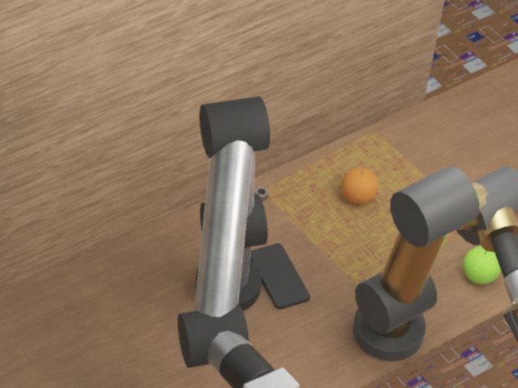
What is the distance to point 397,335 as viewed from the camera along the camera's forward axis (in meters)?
2.948

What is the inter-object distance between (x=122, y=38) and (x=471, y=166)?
0.750 m

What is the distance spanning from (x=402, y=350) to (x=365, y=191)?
368 mm

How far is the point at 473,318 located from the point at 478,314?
15 mm

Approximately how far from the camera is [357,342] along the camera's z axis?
2977 millimetres

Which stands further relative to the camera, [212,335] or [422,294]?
[422,294]

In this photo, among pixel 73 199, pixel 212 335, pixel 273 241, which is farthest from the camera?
pixel 73 199

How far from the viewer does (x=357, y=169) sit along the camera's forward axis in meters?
3.186

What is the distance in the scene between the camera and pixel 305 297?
303.6 centimetres

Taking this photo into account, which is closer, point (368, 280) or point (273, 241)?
point (368, 280)

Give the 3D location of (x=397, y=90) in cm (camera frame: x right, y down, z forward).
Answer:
(32.7, -24.3, 384.8)

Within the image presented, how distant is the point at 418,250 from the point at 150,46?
0.782 metres

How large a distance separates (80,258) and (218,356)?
507mm

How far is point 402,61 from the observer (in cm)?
377.4

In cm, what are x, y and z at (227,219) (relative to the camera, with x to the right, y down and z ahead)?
(-5.2, 4.3, 272.4)

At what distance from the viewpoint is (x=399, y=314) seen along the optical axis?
2870 mm

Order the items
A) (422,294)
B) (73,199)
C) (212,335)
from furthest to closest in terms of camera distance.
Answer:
(73,199) → (422,294) → (212,335)

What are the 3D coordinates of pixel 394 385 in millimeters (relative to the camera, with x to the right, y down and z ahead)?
(322, 454, 3879)

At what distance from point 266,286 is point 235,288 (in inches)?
13.03

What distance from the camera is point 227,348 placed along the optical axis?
8.739ft

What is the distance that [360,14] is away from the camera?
355.4 centimetres

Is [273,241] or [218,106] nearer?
[218,106]

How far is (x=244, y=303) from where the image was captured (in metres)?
2.996
